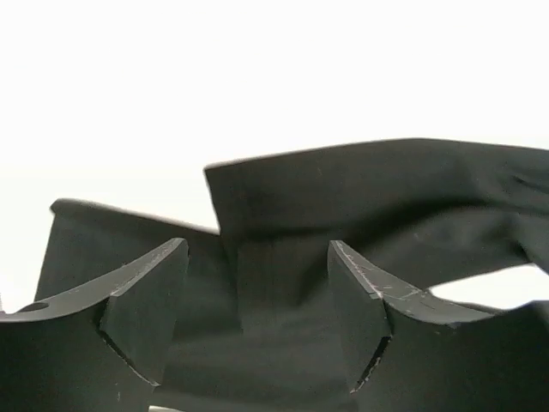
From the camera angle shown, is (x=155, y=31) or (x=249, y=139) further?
(x=249, y=139)

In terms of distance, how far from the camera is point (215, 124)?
0.186m

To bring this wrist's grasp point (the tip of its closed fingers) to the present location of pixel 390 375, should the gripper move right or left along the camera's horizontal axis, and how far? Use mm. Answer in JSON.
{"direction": "right", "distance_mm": 32}

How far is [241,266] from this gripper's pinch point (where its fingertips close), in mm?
91

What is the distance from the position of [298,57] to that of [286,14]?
2.0 cm

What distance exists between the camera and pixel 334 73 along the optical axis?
6.84 inches

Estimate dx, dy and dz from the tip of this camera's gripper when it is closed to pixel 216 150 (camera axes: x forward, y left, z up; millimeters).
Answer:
(45, 24, 50)

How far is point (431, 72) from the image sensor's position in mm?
175

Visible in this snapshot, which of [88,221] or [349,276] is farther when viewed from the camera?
[88,221]

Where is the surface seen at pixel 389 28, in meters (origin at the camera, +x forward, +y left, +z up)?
(0.164, -0.059, 0.088)

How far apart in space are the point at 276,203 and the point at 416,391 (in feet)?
0.510

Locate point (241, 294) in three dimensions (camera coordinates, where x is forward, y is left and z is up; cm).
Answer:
(24.3, 1.9, -6.2)

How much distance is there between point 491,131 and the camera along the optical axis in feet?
0.632

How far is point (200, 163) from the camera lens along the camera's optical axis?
0.198m

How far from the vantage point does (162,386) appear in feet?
1.015

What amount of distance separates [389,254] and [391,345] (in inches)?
6.45

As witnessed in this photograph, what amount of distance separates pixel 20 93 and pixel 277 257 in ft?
0.580

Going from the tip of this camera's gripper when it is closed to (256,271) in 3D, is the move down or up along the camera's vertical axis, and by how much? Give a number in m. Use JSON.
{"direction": "down", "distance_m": 0.027}

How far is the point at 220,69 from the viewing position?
0.563 feet

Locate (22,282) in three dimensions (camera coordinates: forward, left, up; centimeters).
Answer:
(24.5, 18.1, -5.4)

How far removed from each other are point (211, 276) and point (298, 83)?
146 mm

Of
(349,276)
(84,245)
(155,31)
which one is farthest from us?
(84,245)

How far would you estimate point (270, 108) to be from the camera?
182 mm

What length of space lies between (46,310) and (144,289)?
33mm

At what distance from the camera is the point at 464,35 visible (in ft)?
0.545

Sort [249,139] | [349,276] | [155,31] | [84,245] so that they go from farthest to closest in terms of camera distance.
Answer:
[84,245], [249,139], [155,31], [349,276]

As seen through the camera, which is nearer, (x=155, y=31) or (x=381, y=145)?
(x=155, y=31)
